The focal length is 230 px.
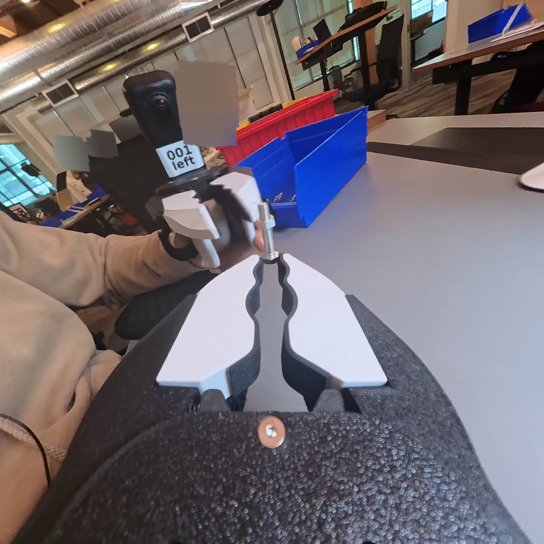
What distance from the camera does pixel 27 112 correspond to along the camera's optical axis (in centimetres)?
493.3

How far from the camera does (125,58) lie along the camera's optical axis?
487.1 centimetres

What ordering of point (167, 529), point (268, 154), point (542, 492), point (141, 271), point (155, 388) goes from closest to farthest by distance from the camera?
point (167, 529) < point (155, 388) < point (542, 492) < point (141, 271) < point (268, 154)

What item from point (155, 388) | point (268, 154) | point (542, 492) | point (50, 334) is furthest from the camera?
point (268, 154)

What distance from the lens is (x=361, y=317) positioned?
0.08 m

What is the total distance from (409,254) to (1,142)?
788.5cm

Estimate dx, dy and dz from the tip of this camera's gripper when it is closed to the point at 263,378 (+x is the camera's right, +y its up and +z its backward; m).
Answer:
(-0.007, -0.103, -0.060)

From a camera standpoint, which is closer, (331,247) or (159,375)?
(159,375)

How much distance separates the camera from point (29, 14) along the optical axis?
3.36 m

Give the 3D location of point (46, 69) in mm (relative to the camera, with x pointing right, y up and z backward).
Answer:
(-4045, 3632, -4101)

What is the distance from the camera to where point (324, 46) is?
8.731 feet

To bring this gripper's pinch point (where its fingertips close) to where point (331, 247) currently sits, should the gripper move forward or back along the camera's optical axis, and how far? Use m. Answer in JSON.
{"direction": "forward", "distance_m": 0.173}

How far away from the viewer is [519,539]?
0.04 metres

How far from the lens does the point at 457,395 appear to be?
14.6 centimetres

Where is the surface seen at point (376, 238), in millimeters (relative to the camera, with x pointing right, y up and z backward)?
(135, 43, -295)

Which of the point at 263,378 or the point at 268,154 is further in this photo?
the point at 268,154

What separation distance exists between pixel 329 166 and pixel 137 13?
5.98 metres

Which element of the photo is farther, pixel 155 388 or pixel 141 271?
pixel 141 271

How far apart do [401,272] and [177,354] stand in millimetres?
236

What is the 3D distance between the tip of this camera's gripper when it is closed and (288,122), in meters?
0.75

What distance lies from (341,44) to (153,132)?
3.55 meters

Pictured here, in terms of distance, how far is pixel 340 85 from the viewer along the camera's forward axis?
485.4cm

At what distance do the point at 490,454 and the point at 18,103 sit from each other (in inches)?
289.08

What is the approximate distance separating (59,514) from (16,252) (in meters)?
0.40

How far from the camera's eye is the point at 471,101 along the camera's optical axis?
280.7cm

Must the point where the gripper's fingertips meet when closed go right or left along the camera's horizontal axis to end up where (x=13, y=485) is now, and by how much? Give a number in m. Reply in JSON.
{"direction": "left", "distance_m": 0.190}

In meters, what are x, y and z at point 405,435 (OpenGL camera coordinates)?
(0.031, -0.038, -0.053)
